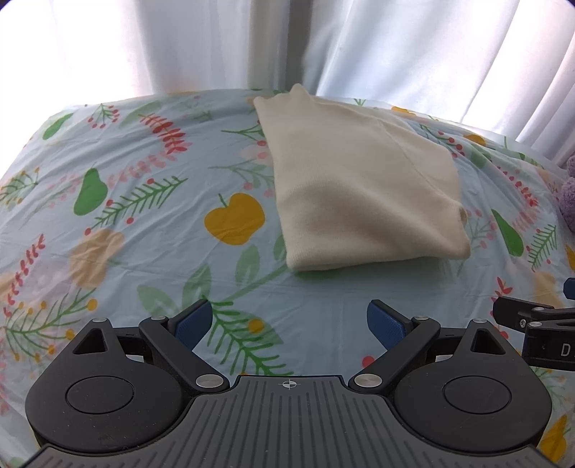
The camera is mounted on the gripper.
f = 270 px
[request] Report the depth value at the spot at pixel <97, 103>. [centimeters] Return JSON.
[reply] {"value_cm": 41.9}
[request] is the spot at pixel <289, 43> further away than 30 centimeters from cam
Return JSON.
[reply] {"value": true}
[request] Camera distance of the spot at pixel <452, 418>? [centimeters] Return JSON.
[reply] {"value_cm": 4.0}
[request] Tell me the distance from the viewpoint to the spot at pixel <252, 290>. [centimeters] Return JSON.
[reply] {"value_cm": 24.5}
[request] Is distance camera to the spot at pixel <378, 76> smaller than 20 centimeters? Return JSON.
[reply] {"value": false}
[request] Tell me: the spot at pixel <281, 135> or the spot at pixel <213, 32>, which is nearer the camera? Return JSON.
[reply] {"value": "spot at pixel <281, 135>"}
